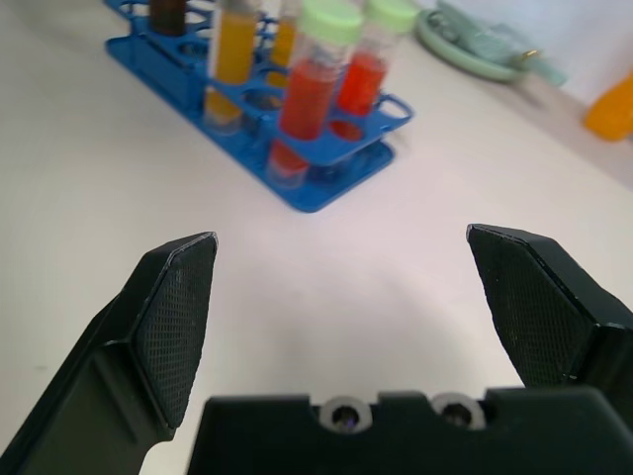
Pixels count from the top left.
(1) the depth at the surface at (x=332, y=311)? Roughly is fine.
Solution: About 0.22 m.
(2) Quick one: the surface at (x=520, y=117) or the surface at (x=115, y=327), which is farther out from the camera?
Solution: The surface at (x=520, y=117).
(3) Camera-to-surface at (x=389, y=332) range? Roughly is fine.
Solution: About 0.22 m.
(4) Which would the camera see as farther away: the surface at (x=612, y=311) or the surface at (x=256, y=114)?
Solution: The surface at (x=256, y=114).
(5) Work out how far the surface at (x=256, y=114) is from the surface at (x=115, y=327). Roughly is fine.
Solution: About 0.21 m.
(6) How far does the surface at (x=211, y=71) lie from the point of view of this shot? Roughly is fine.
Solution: About 0.26 m.
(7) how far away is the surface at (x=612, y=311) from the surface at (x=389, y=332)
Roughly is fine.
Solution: About 0.17 m.
